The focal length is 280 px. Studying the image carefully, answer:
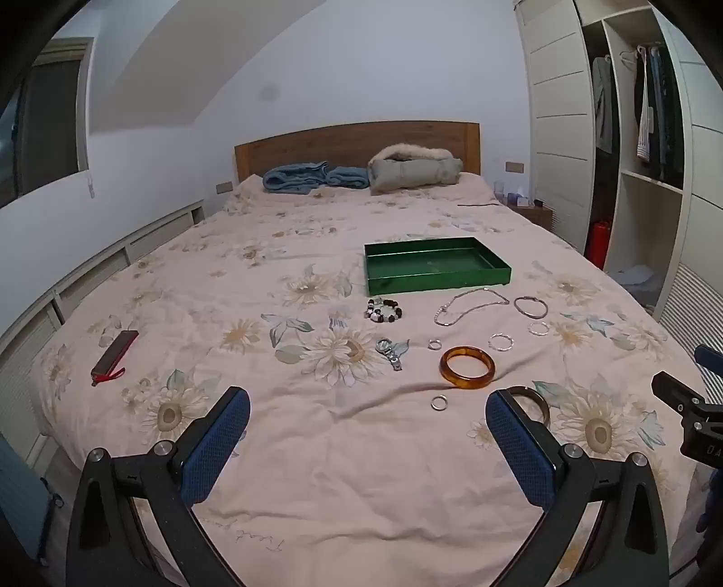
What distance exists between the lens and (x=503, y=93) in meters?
1.436

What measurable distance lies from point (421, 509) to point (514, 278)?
1.650 feet

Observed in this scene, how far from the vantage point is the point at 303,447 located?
26.9 cm

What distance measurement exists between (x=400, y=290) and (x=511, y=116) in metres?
2.014

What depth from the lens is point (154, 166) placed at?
4.508 feet

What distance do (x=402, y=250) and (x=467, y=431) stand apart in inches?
20.51

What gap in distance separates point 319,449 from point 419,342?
0.693ft

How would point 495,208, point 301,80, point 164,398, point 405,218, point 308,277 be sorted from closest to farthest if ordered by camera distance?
point 164,398 < point 308,277 < point 405,218 < point 495,208 < point 301,80

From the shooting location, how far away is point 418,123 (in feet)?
5.329

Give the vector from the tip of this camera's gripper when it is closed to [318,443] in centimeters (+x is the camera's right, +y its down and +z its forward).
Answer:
(-5.3, 11.3, 14.4)

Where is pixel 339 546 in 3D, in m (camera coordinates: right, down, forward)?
(-0.025, 0.210, 0.177)

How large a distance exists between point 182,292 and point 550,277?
906mm

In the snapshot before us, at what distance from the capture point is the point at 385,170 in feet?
4.693

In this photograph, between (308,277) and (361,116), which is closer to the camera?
(308,277)

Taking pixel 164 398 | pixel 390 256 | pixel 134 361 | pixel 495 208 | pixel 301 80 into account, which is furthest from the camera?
pixel 301 80

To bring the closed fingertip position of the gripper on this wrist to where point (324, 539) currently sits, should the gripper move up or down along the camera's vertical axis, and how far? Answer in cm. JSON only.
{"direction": "down", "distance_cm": 17.2}

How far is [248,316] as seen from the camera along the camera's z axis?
0.493 m

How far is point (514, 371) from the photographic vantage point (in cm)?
33.5

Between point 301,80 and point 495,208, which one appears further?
point 301,80

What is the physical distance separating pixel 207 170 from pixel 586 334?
260.1 centimetres

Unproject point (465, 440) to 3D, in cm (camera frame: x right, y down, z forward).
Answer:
(10.4, 14.2, 26.0)

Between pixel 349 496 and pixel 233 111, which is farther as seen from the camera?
pixel 233 111

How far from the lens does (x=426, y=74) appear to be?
4.721 ft

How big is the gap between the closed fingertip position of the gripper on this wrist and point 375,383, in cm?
21.9

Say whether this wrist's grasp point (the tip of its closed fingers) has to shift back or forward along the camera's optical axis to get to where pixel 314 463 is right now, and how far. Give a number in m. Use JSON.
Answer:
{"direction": "forward", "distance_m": 0.123}

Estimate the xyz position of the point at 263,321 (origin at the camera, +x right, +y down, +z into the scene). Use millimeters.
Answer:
(-186, 24, 472)

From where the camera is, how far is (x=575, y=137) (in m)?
1.089
